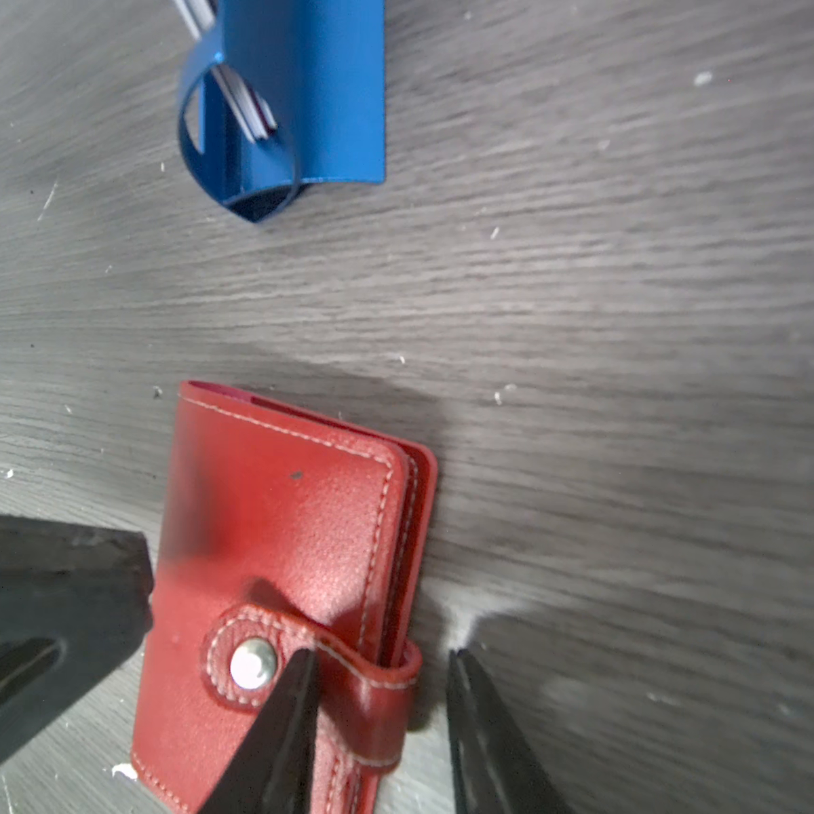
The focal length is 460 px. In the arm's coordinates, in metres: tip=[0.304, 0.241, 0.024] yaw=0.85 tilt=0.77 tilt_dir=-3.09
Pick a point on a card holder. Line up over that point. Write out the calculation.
Card holder: at (298, 496)
Going straight down, the gripper lands at: (383, 670)
Error right in the image ≈ -0.015 m
Error up in the image ≈ 0.034 m
Image right, in the arm's axes = (cos(yaw), sin(yaw)) = (cos(0.85), sin(0.85)) = (0.660, 0.751)
Image up, in the arm's axes = (-sin(yaw), cos(yaw)) = (-0.751, 0.660)
Move = error right × image right + error up × image up = -0.015 × (0.660, 0.751) + 0.034 × (-0.751, 0.660) = (-0.035, 0.011) m
Goal = tip + move = (0.304, 0.241) + (-0.035, 0.011) = (0.269, 0.252) m
Length of the move = √((-0.035)² + 0.011²) = 0.037 m
Already lined up (within 0.02 m)? 0.037 ≥ 0.02, so no
